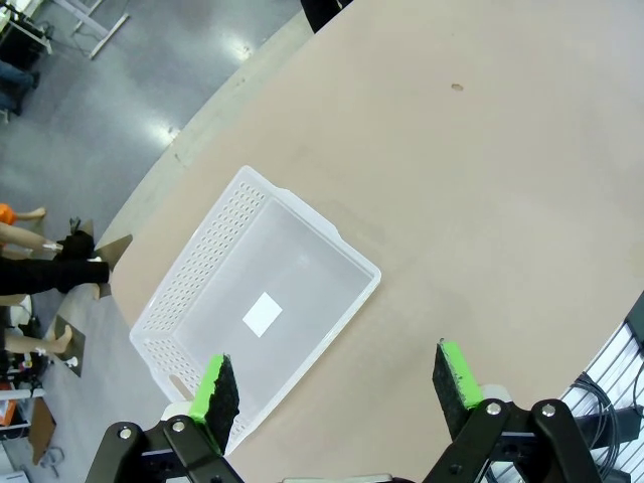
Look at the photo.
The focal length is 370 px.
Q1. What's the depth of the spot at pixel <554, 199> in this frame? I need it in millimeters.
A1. 371 millimeters

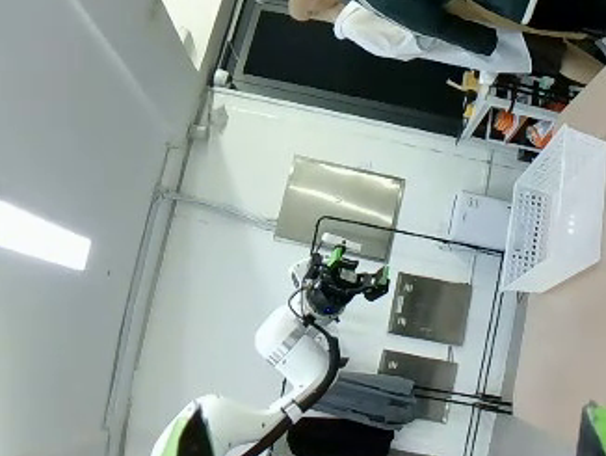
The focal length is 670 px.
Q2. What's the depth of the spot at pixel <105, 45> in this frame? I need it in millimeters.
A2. 2797 millimeters

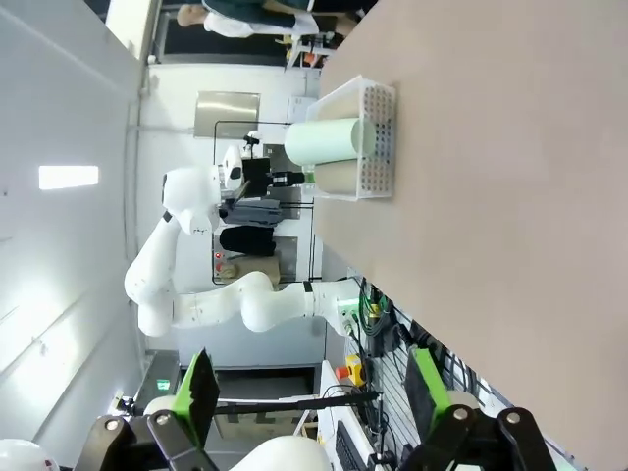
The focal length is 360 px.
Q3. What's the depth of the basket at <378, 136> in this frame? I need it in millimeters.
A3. 561 millimeters

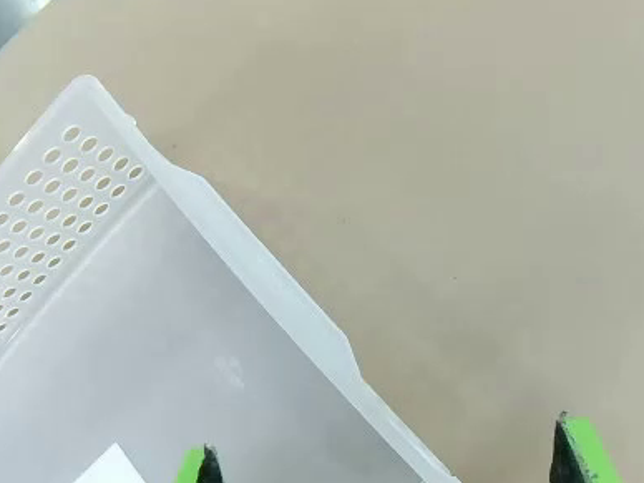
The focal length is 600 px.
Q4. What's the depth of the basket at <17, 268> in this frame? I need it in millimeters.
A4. 252 millimeters

